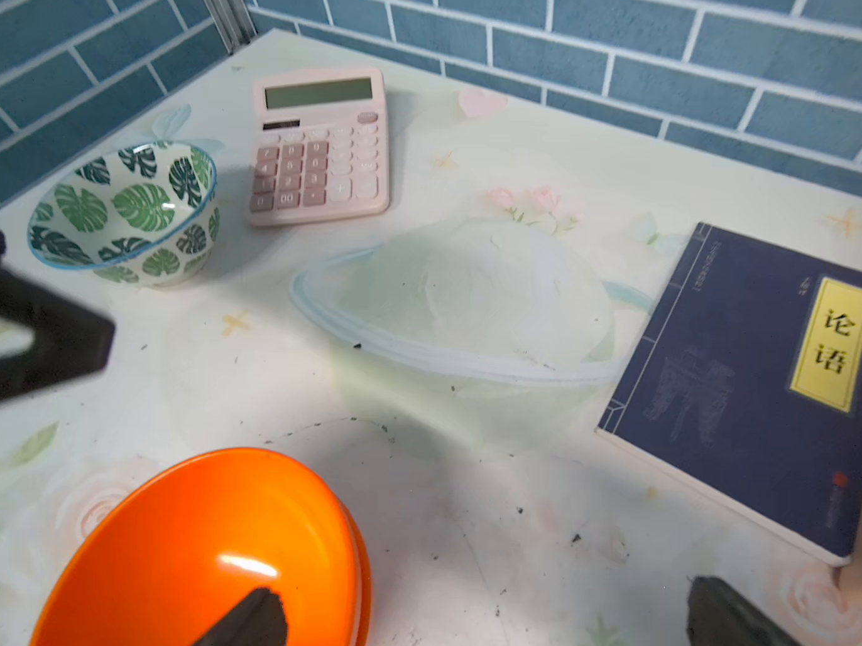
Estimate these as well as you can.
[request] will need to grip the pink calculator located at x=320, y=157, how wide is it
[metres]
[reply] 0.117 metres
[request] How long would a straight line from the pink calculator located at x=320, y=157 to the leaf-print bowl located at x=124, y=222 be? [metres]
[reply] 0.160 metres
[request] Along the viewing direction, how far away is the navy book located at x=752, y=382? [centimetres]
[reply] 25.8 centimetres
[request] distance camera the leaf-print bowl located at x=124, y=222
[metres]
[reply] 0.335 metres
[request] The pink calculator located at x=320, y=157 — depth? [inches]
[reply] 14.3 inches
